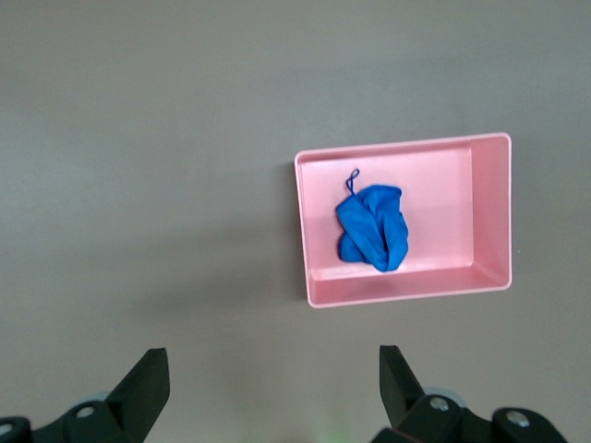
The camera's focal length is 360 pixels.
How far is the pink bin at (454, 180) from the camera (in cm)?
57.6
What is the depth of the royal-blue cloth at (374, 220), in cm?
60.9
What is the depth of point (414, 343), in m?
0.671
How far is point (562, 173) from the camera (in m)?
0.621
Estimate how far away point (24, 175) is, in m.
0.616
